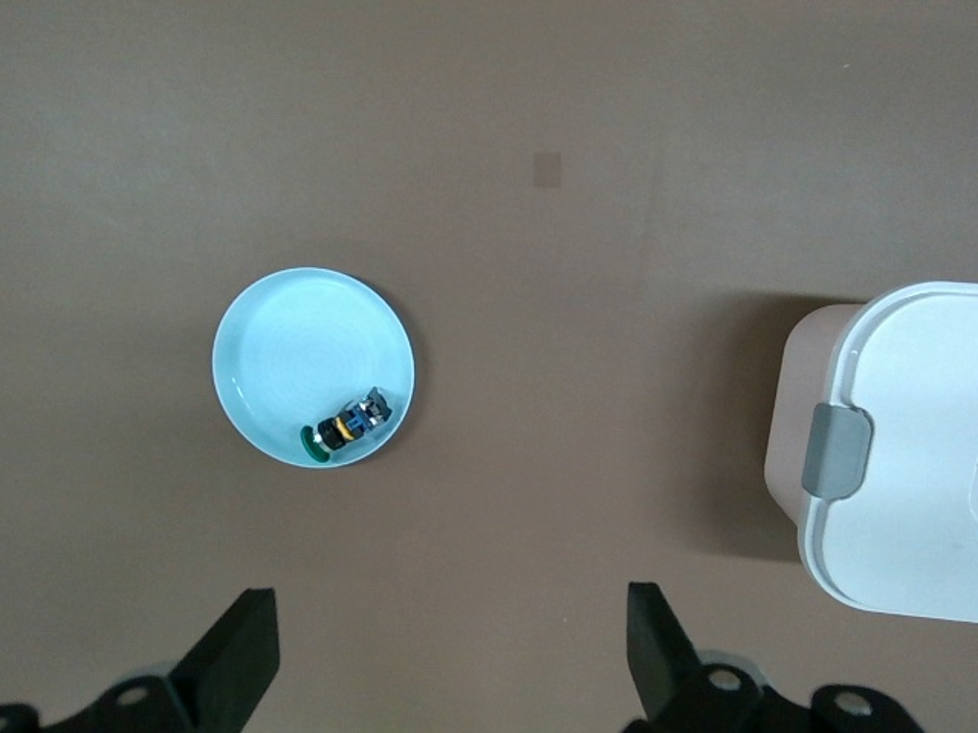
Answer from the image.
Q1. I'm trying to tell which is farther from the camera, the box at 903,442 or the blue plate at 300,345. Answer in a sentence.
A1. Of the pair the box at 903,442 and the blue plate at 300,345, the one farther out is the blue plate.

